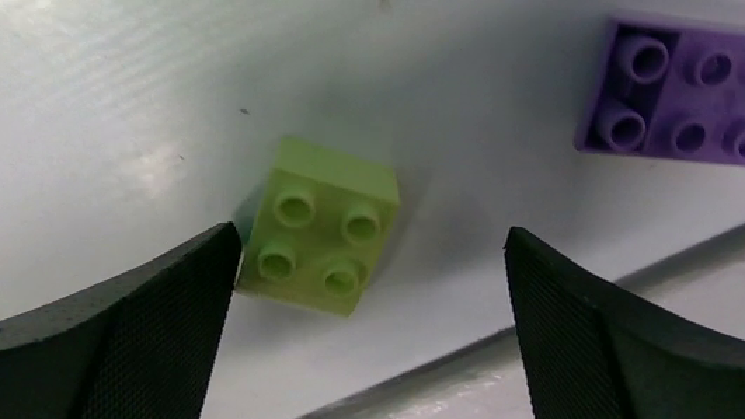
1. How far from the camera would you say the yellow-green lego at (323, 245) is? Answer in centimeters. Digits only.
13.2
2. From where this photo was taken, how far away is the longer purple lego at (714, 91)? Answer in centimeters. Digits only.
12.5
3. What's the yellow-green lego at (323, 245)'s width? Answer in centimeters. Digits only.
3.1
